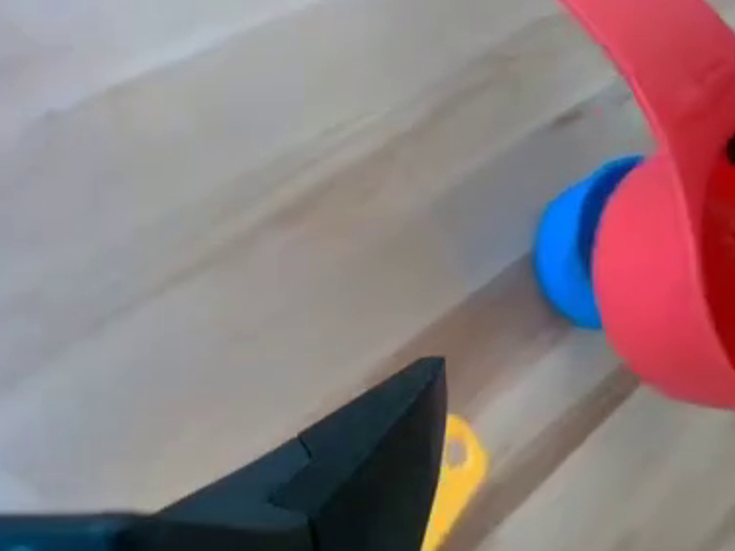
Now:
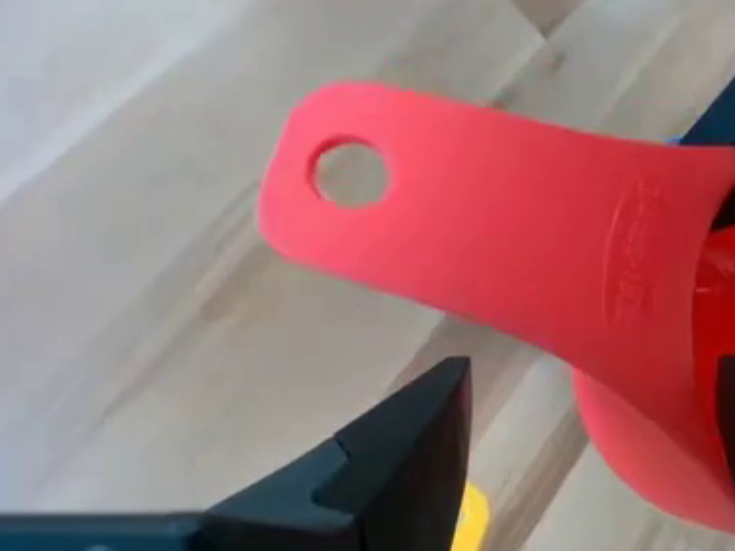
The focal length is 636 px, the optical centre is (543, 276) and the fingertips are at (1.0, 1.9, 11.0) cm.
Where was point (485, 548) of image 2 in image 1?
[470, 510]
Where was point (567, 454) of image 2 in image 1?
[569, 440]
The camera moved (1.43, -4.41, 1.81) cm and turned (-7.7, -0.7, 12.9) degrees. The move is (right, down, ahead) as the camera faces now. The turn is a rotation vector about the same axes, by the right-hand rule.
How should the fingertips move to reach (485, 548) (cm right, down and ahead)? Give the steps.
Same point in image 1: (470, 510)
Lens distortion: small
With the camera's turn undone = (470, 510) rotated by (7.7, 0.7, -12.9) degrees = (523, 426)
Parallax in y = 426 − 548 = -122 px
Pixels from centre = 426 − 276 = 150 px
Depth = (focal length × move down − pixels from centre × move ahead) ÷ parallax = (636 × (-4.41) − 150 × 1.81) ÷ (-122) = (-2804.76 − 271.5) ÷ (-122) = -3076.26 ÷ (-122) = 25.2 cm
Right of the camera = (x − centre x) × depth ÷ focal length = (485 − 543) × 25.2 ÷ 636 = -2.3 cm
Down from the camera = (y − centre y) × depth ÷ focal length = (548 − 276) × 25.2 ÷ 636 = 10.8 cm
Offset = (right, down, depth) − fingertips = (-2.3, 10.8, 25.2) − (1.0, 1.9, 11.0) = (-3.3, 8.9, 14.2) cm
Between the fingers? no
